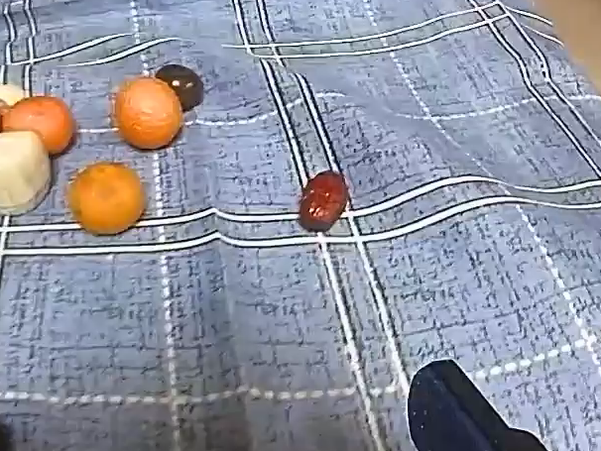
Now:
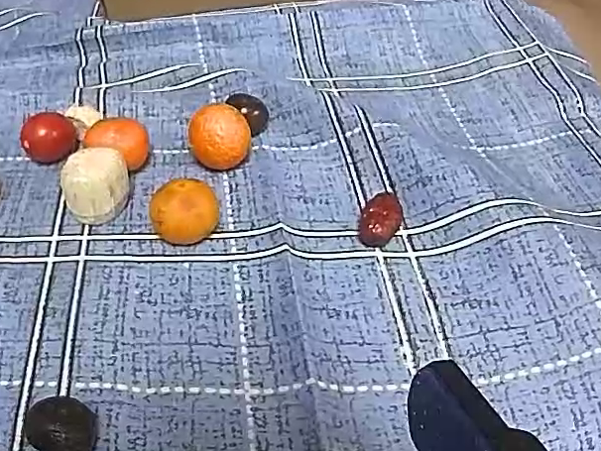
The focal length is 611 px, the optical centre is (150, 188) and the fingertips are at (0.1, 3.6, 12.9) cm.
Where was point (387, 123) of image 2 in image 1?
[331, 93]
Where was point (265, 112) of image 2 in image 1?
[199, 84]
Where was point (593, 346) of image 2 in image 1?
[560, 343]
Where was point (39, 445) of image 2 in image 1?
out of view
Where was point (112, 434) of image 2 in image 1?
[28, 450]
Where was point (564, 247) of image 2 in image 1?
[528, 230]
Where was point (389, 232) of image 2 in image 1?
[333, 215]
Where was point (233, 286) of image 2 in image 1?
[160, 281]
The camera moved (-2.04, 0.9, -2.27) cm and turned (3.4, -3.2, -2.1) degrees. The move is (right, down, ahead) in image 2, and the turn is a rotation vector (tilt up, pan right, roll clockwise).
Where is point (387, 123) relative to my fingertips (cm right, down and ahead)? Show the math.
Same point in image 1: (331, 93)
Lens distortion: too large to triangulate
Depth ≈ 31.7 cm
Right of the camera ≈ 13.0 cm
Down from the camera ≈ -3.6 cm
From the fingertips = (right, down, depth) − fingertips = (13.0, -3.6, 31.7) − (0.1, 3.6, 12.9) = (12.9, -7.2, 18.8) cm
If I closed now, would that point be between the fingertips? no
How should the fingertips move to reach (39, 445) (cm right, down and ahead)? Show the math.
Same point in image 1: out of view, so can't triangulate
Depth ≈ 20.0 cm
Right of the camera ≈ -3.9 cm
Down from the camera ≈ 9.1 cm
From the fingertips = (right, down, depth) − fingertips = (-3.9, 9.1, 20.0) − (0.1, 3.6, 12.9) = (-4.0, 5.5, 7.1) cm
If I closed now, would that point be between the fingertips? no
